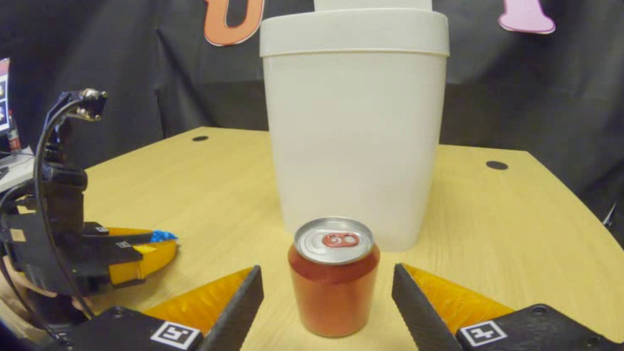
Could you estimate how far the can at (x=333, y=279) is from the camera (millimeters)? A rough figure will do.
Depth: 162 mm.

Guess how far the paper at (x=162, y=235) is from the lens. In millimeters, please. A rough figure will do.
Its depth is about 310 mm.

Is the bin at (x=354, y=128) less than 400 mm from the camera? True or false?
True.

